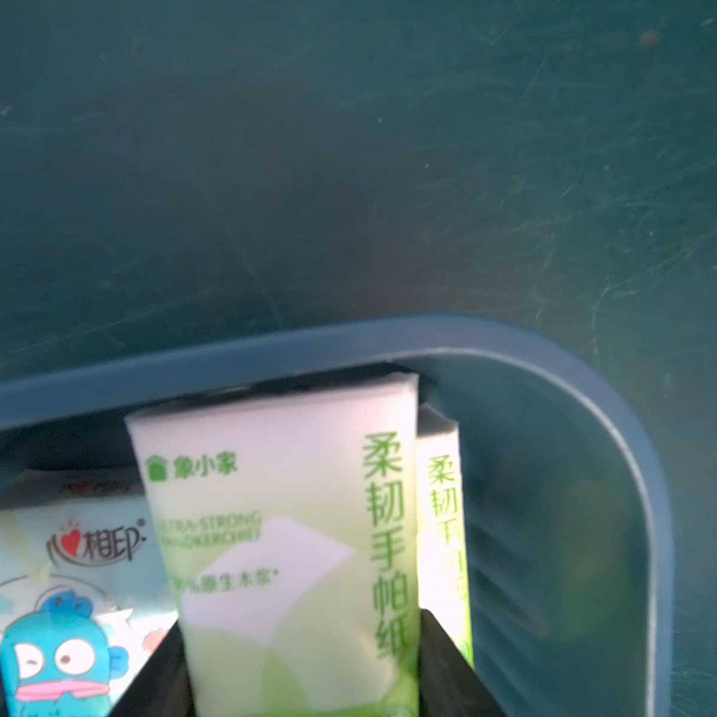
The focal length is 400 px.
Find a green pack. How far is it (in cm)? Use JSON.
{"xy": [275, 496], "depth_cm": 7.3}
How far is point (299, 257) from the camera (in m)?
0.119
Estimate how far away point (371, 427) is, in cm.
7.3
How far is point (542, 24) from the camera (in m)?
0.116
